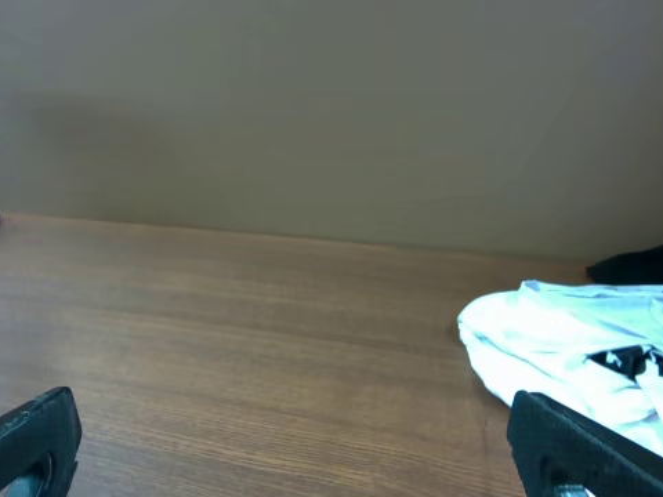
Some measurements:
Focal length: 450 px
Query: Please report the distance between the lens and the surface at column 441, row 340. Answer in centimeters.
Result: 44 centimeters
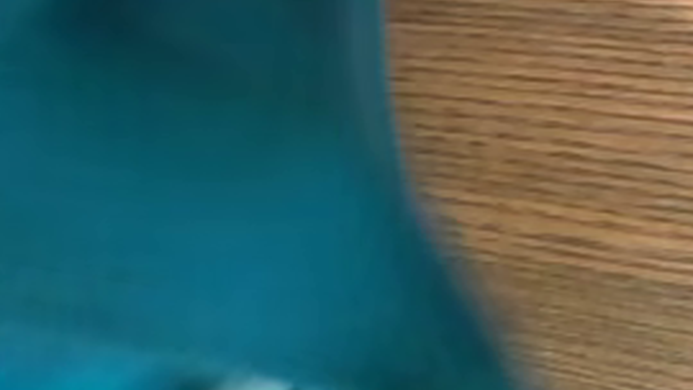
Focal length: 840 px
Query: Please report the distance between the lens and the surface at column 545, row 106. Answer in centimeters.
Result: 18 centimeters
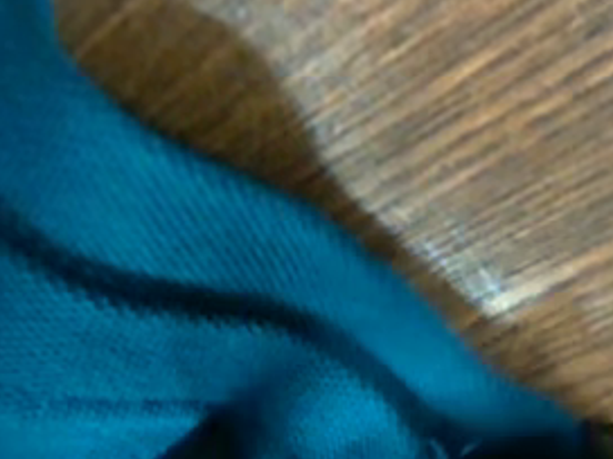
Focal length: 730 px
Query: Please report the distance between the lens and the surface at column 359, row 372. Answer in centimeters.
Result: 9 centimeters
